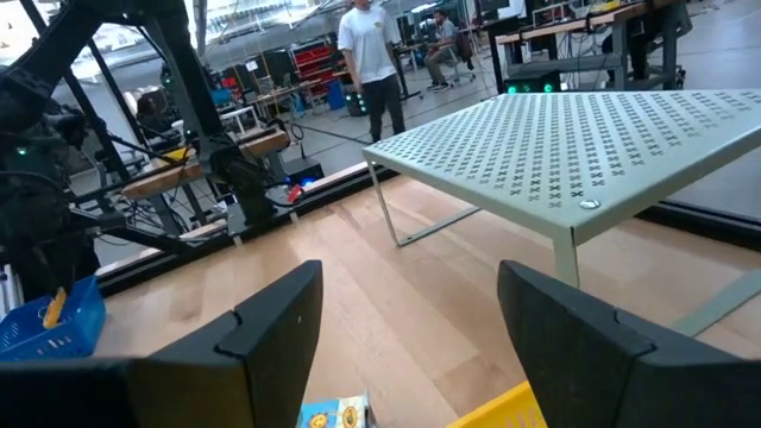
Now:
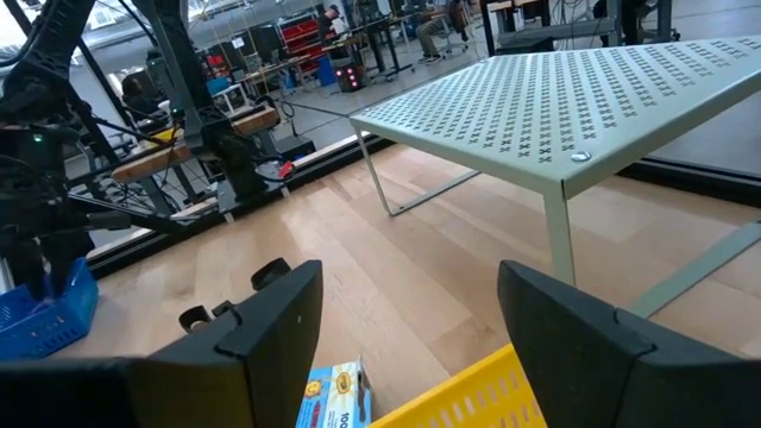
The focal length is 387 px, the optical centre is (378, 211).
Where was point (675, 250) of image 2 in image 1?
[683, 293]
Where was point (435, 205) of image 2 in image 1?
[443, 236]
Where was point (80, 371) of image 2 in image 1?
on the gripper
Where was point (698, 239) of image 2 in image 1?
[706, 283]
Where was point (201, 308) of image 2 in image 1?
hidden
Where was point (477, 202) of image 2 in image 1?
[484, 236]
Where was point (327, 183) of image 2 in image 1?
[335, 210]
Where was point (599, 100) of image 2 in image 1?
[608, 146]
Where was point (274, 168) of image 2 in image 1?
[283, 192]
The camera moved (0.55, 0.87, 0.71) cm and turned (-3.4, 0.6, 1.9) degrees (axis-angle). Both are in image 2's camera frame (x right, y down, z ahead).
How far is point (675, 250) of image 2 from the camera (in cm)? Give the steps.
Match in image 1: (683, 293)
Lens distortion: small
Without the rotation = (683, 293) rotated by (3.4, -0.6, -1.9) degrees = (676, 259)
Parallax in y = 259 − 250 = 9 px, too small to triangulate
Depth ≈ 30.1 cm
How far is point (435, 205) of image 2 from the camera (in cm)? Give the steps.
Match in image 1: (443, 236)
Lens distortion: small
Without the rotation = (443, 236) rotated by (3.4, -0.6, -1.9) degrees = (439, 211)
Parallax in y = 211 − 205 = 6 px, too small to triangulate
Depth ≈ 49.4 cm
